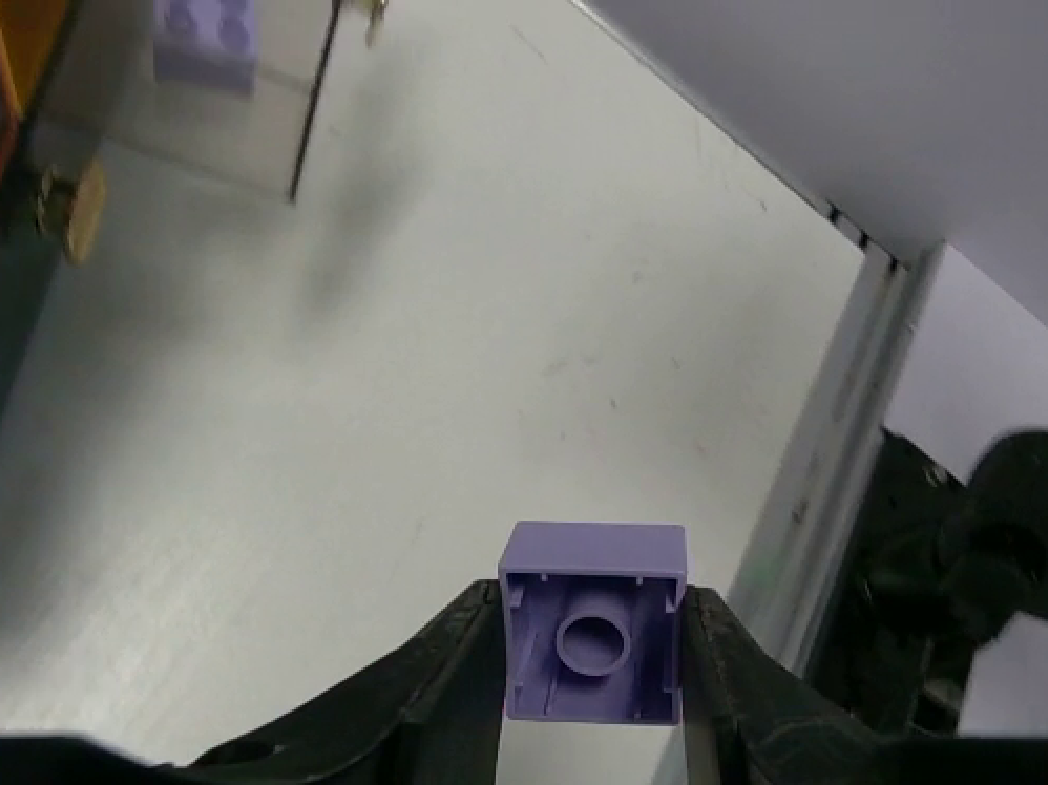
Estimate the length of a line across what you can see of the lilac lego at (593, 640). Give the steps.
True span ~ 3.5 cm
Edges: (593, 523), (593, 720)
Apparent span = 720 - 523 = 197 px
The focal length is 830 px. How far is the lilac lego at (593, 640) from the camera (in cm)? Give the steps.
Depth = focal length * true span / apparent span = 830 * 3.5 / 197 = 14.7 cm
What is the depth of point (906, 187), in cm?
59.6
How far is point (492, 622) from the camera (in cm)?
12.8
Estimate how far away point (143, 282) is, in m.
0.35
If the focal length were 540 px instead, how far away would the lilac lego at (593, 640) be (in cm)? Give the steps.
Depth = focal length * true span / apparent span = 540 * 3.5 / 197 = 9.6 cm
